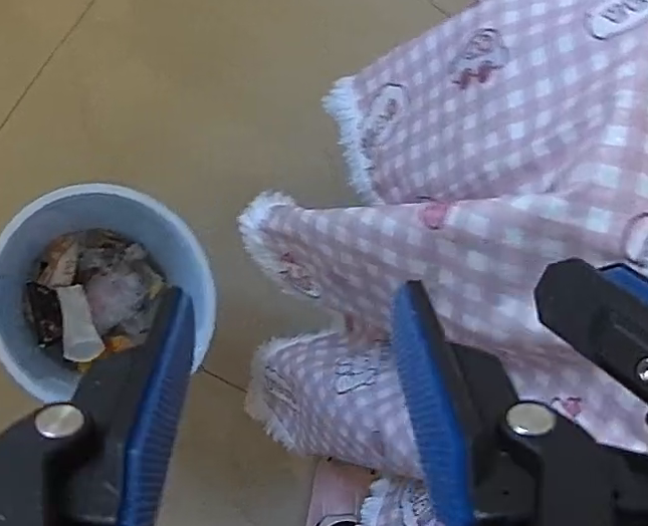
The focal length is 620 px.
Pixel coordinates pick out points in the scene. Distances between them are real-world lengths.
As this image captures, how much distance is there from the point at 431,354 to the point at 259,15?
0.969 meters

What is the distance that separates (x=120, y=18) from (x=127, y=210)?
39.7 cm

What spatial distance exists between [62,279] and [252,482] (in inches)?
16.30

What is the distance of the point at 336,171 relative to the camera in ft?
3.257

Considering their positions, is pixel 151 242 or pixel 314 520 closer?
pixel 151 242

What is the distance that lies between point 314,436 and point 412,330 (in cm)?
59.3

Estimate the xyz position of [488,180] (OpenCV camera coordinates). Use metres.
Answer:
(0.115, -0.055, 0.417)

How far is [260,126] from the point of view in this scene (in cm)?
95.0

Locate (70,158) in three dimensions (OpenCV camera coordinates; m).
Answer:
(-0.369, -0.144, 0.838)

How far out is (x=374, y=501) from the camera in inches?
26.28

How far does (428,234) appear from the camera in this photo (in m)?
0.389

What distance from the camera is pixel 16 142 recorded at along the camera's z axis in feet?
2.654

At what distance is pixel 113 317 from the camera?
0.796 m

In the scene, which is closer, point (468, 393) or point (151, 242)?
point (468, 393)

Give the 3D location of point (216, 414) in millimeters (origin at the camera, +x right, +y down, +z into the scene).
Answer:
(-155, 228, 891)

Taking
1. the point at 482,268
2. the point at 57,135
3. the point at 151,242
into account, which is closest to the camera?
the point at 482,268

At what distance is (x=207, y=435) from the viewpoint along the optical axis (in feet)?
2.896

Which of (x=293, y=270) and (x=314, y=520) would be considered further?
(x=314, y=520)

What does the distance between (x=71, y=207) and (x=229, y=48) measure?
431mm

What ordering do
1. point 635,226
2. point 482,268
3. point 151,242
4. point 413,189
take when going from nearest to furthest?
1. point 635,226
2. point 482,268
3. point 413,189
4. point 151,242

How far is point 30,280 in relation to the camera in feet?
2.454

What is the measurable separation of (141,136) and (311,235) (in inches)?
19.46

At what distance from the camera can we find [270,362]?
0.733 meters
